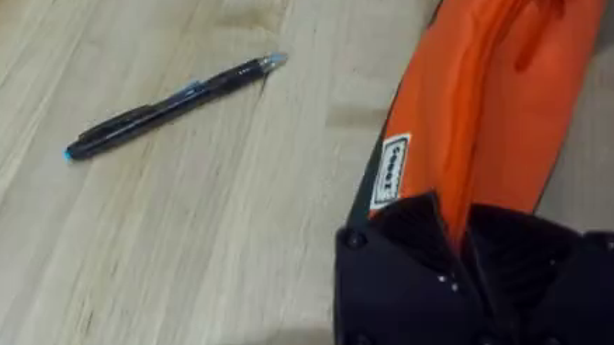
Input: Looking at this photo, what's the depth of the surface at x=128, y=115, in inches? Use a full sentence.
Output: Seen from the camera, the surface at x=128, y=115 lies at a depth of 13 inches.
Input: Depth-wise, which is further back, the surface at x=607, y=212 or the surface at x=126, y=10? Use a full sentence.
Output: Between the surface at x=126, y=10 and the surface at x=607, y=212, the one that lies farther from the camera is the surface at x=126, y=10.
Input: closer to camera: the surface at x=124, y=307 or the surface at x=198, y=79? Use a full sentence.
Output: The surface at x=124, y=307 and the surface at x=198, y=79 differ in depth, and the closer of them is the surface at x=124, y=307.
Input: What's the camera's distance to the surface at x=554, y=77, in inches? Use a full sentence.
Output: From the viewpoint of this photo, the surface at x=554, y=77 is 9 inches away.
Input: Guess how far the surface at x=330, y=14 is from the lens. I need it in inches. Use a full sentence.
Output: Measured from the camera, the surface at x=330, y=14 is 13 inches away.
Input: How far apart, point to point, are the surface at x=607, y=212 and the surface at x=554, y=77, in inches? Use a full sentence.
Output: The distance of the surface at x=607, y=212 from the surface at x=554, y=77 is about 3 inches.
